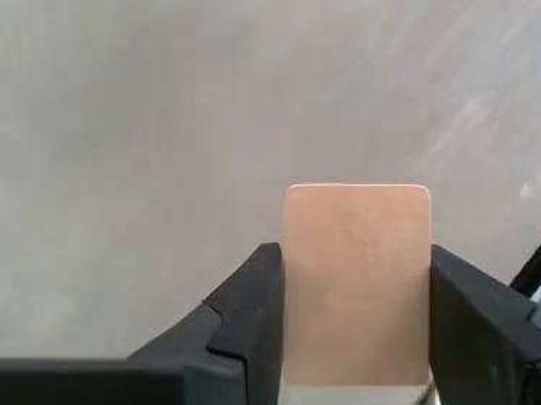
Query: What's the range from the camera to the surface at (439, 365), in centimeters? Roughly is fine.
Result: 9
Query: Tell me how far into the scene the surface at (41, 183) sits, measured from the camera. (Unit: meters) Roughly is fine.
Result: 0.13
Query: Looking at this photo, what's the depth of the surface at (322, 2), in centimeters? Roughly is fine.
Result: 13
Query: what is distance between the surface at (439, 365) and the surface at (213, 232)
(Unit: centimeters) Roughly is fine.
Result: 9
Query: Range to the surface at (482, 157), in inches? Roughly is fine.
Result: 7
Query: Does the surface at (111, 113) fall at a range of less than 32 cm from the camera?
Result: yep
